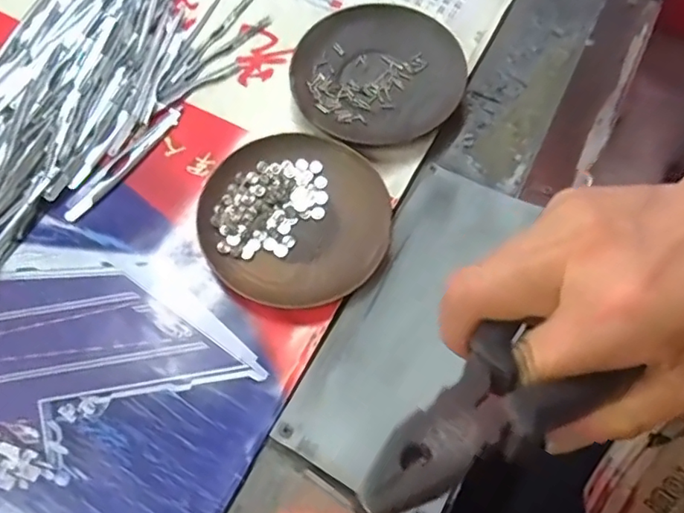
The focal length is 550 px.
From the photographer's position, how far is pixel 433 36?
0.393 meters

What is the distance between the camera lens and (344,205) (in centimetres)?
34.6

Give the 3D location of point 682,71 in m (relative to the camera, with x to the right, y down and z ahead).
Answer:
(0.634, -0.348, 1.102)

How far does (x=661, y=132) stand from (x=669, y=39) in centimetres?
19.9

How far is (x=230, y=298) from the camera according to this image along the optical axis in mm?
328

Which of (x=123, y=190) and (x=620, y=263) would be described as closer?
(x=620, y=263)

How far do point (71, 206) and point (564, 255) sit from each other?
0.294 meters

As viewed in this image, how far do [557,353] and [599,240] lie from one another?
0.133 feet

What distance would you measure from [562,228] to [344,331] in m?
0.147

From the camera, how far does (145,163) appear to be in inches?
14.22

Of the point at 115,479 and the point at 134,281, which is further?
the point at 134,281

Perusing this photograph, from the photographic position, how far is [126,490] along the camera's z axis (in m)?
0.284

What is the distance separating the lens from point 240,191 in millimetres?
344

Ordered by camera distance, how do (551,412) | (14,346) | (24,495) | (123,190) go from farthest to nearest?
(123,190)
(14,346)
(24,495)
(551,412)

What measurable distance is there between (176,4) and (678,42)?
3.572 feet

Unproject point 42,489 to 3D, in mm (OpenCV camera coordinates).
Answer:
(-162, 126, 282)

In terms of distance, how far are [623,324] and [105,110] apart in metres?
0.334

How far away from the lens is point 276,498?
0.290m

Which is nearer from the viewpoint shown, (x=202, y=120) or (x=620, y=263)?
(x=620, y=263)

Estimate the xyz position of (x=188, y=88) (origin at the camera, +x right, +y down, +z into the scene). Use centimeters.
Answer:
(-11.0, -12.0, 38.3)

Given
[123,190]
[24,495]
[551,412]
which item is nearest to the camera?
[551,412]

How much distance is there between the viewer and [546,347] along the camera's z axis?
7.71 inches

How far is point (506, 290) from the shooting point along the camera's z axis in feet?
0.653
